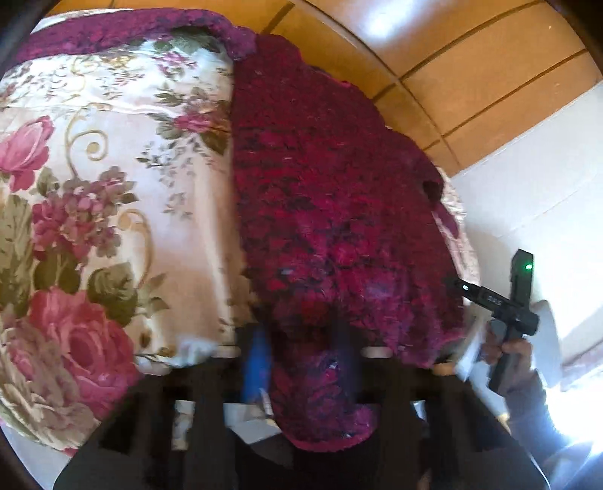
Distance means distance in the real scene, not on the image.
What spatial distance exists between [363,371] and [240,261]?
0.091 metres

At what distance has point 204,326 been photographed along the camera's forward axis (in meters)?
0.101

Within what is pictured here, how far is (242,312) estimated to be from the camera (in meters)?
0.119

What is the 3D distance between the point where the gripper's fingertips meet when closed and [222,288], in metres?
0.046

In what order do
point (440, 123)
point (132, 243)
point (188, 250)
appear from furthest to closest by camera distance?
point (440, 123) → point (188, 250) → point (132, 243)

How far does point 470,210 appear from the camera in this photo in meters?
1.033

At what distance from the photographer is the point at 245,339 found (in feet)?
0.291

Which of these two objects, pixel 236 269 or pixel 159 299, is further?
pixel 236 269

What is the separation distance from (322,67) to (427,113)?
0.454m

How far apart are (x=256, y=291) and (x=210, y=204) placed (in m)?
0.063

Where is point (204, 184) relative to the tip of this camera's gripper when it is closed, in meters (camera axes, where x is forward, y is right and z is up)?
(0.009, -0.063, 0.079)

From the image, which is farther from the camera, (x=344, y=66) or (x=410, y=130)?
(x=410, y=130)

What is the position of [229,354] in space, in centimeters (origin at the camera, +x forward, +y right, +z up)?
(7.9, -2.7, -3.9)

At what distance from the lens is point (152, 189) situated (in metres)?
0.112

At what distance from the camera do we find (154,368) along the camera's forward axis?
0.251 feet

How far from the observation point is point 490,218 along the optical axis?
36.79 inches

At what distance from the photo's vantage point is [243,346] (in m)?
0.084

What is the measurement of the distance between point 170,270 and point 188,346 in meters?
0.038

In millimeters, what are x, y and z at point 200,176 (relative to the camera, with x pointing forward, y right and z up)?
(139, -67, 50)

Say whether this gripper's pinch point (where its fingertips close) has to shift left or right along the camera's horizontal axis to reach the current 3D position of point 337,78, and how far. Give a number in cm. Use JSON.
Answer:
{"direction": "right", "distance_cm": 10.5}

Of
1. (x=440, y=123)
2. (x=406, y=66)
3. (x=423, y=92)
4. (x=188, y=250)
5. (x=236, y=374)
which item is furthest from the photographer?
(x=440, y=123)

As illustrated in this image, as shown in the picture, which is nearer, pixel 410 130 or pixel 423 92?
pixel 423 92

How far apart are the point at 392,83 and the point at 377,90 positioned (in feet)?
0.191

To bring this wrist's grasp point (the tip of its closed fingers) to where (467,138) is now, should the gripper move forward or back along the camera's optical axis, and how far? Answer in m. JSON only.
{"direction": "forward", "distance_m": 0.650}

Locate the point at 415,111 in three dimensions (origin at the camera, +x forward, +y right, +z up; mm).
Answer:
(650, 414, 508)

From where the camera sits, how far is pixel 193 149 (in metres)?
0.144

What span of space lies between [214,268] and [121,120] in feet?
0.435
